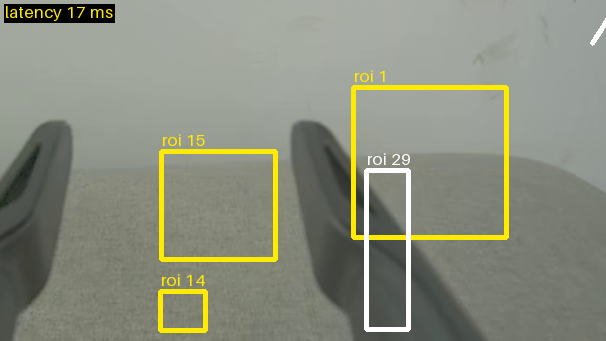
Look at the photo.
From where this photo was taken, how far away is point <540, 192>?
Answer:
481 millimeters
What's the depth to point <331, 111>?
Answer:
670 millimeters
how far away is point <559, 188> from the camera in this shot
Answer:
500 millimeters
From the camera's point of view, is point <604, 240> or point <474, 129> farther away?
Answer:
point <474, 129>
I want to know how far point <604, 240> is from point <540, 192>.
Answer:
65 millimeters
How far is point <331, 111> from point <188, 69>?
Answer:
175 millimeters
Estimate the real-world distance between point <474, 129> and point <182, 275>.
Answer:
481 millimeters
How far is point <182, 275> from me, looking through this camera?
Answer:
341 millimeters
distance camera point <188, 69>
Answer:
610 millimeters
